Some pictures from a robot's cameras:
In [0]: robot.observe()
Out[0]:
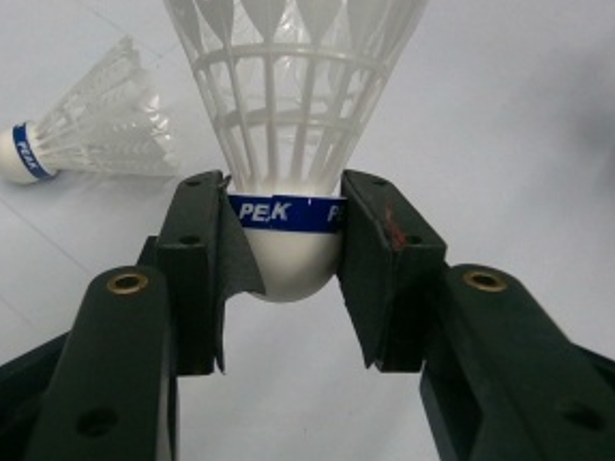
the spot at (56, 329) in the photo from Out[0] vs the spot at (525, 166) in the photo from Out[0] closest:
The spot at (56, 329) in the photo from Out[0]
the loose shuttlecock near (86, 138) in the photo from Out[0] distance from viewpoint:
18.3 cm
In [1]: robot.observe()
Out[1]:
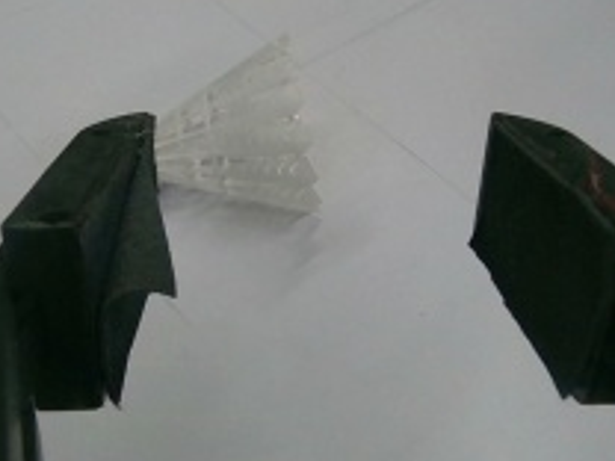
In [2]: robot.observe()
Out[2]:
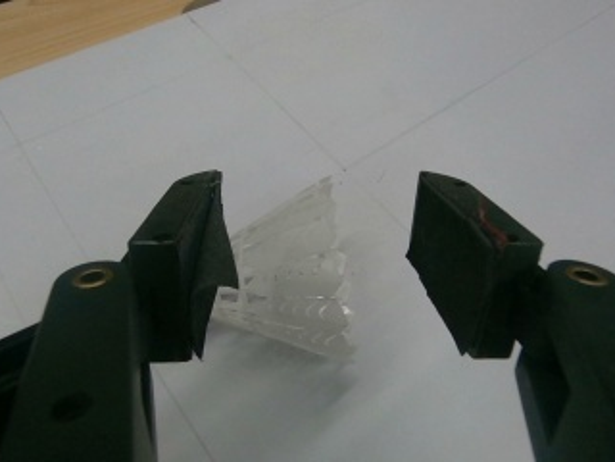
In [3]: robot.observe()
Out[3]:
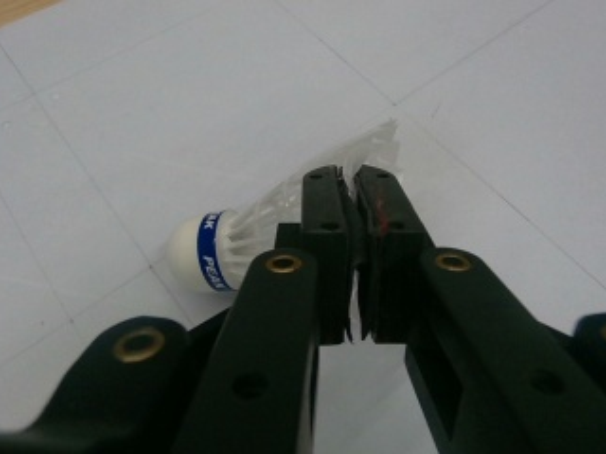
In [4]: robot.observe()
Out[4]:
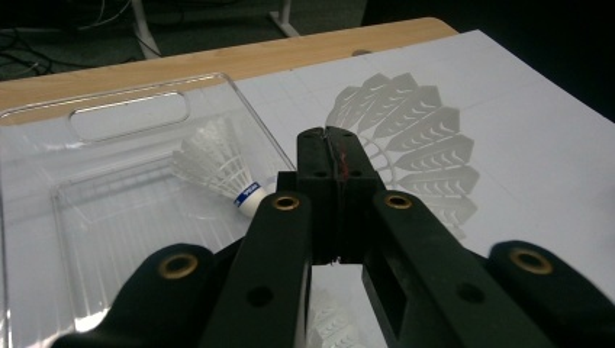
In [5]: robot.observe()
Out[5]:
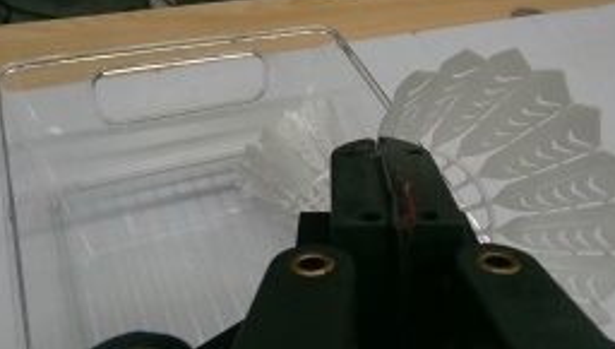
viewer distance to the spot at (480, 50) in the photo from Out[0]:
31.6 cm
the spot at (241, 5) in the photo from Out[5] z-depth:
44.7 cm
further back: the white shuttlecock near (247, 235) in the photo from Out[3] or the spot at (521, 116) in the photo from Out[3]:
The spot at (521, 116) in the photo from Out[3]
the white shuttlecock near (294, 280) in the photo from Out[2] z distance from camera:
12.0 cm
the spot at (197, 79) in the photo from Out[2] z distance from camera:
22.8 cm
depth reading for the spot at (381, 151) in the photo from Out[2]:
21.5 cm
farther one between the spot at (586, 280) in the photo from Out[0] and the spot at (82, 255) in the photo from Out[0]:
The spot at (586, 280) in the photo from Out[0]
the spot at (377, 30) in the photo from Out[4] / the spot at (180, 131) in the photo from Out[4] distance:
40.7 cm
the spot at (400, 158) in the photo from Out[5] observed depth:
12.0 cm
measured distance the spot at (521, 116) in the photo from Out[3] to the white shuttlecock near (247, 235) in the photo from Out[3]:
13.7 cm
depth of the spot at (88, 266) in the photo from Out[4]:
22.3 cm
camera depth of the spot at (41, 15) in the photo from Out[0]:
25.9 cm
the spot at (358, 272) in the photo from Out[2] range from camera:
18.0 cm
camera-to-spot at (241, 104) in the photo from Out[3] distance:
17.9 cm
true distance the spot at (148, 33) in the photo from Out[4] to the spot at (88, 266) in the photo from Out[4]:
146.7 cm
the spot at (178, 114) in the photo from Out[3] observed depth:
17.7 cm
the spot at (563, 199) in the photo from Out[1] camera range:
8.8 cm
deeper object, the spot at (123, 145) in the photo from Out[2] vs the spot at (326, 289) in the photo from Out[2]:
The spot at (123, 145) in the photo from Out[2]
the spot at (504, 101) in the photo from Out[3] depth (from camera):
17.8 cm
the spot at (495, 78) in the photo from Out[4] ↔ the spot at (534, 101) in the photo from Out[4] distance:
6.3 cm
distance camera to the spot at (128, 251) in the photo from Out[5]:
26.4 cm
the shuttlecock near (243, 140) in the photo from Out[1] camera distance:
20.1 cm
